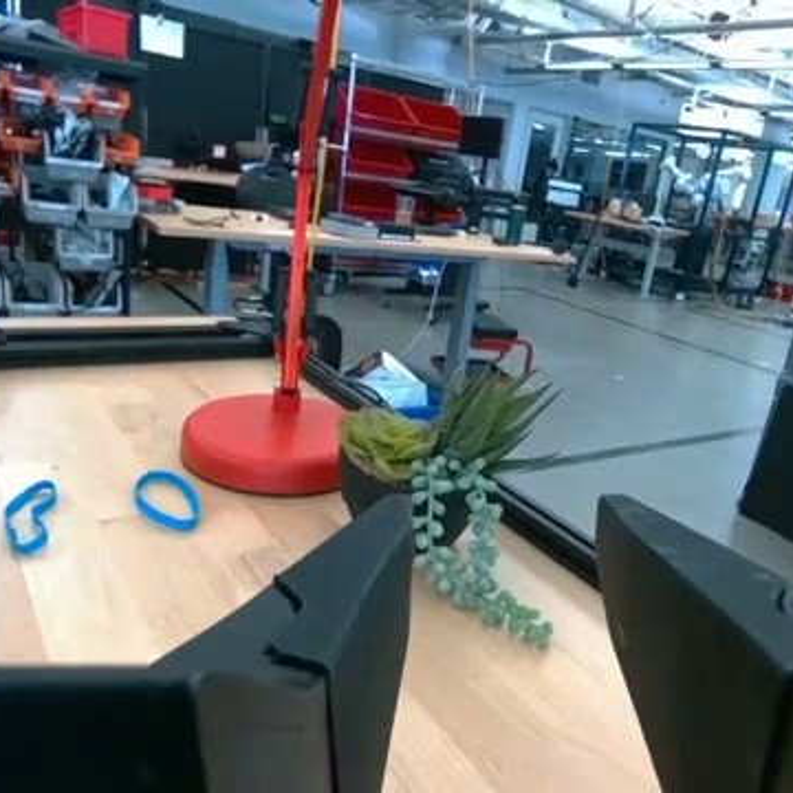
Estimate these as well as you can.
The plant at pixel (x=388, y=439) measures 0.057 m across.
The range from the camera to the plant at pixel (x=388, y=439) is 0.444 m.
